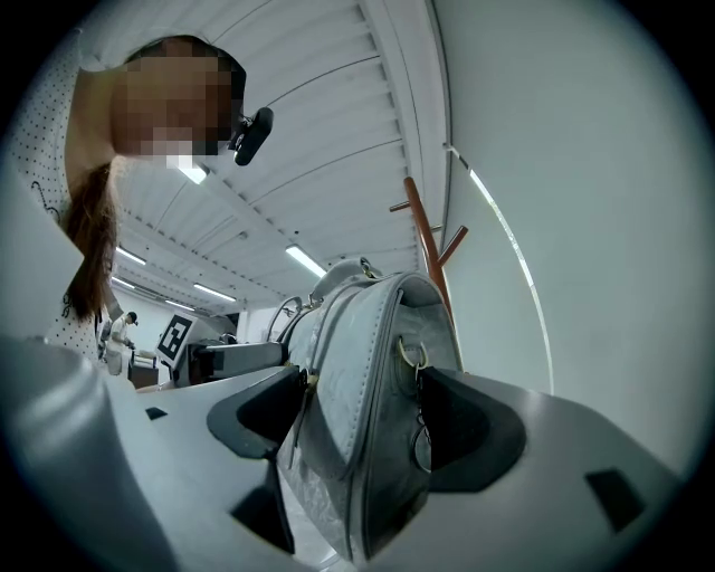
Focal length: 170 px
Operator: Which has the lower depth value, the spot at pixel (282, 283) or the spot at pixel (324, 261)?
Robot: the spot at pixel (324, 261)
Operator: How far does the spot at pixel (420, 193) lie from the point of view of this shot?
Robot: 153 cm
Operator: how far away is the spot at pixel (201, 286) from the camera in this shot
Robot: 308 cm
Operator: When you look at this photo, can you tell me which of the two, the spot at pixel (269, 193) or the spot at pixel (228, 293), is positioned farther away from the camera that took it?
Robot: the spot at pixel (228, 293)
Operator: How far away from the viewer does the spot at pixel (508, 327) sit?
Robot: 73 cm
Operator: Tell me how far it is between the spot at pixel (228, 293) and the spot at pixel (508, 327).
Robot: 577 cm
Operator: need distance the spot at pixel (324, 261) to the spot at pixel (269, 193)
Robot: 158 cm
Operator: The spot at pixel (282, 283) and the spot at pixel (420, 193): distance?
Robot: 343 cm
